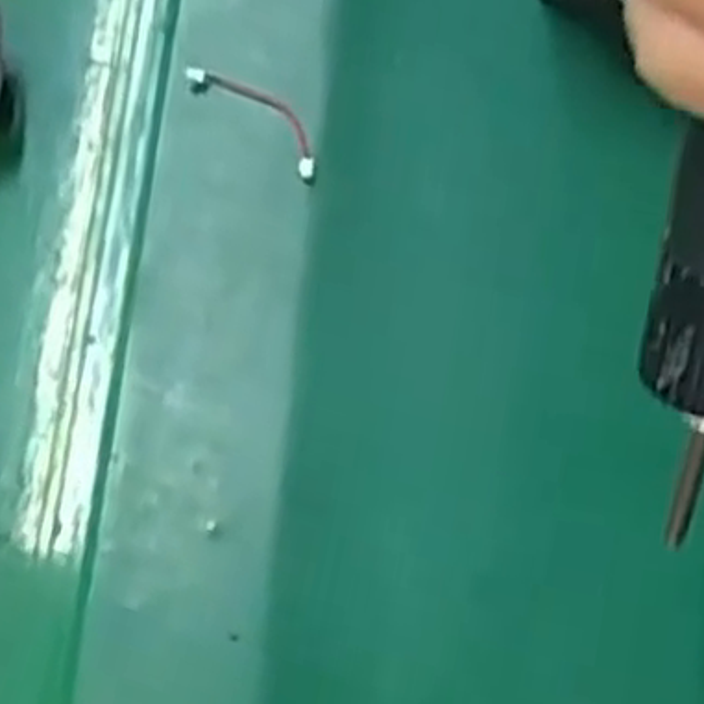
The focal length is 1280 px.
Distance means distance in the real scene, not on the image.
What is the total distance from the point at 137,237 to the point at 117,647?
12.6cm

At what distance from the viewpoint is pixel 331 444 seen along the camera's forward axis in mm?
365

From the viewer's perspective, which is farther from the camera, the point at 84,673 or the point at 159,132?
the point at 159,132

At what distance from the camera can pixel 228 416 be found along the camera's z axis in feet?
1.198

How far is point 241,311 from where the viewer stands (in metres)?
0.378

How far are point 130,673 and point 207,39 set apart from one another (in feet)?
0.646

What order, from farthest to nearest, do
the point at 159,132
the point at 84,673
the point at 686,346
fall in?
1. the point at 159,132
2. the point at 84,673
3. the point at 686,346

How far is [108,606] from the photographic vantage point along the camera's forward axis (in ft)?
1.149

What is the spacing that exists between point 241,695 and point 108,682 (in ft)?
0.122

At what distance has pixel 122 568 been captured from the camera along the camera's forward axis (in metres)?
0.355

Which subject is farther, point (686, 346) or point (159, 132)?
point (159, 132)

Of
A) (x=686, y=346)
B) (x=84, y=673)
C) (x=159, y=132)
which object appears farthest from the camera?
(x=159, y=132)

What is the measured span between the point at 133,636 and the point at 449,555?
9.0 cm

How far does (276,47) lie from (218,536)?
158 millimetres

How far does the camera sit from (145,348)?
0.380m

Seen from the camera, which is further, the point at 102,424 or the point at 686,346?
the point at 102,424

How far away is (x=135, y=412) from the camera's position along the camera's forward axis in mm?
372

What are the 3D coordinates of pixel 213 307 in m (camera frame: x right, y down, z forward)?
(-0.041, -0.013, 0.381)

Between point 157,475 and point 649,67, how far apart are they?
192 mm

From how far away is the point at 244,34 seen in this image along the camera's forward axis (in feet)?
1.355

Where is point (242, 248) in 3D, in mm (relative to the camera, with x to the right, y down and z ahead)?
(-32, -30, 385)

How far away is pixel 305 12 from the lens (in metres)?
0.419

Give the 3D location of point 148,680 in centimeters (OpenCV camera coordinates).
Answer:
(-5.5, 8.9, 34.1)
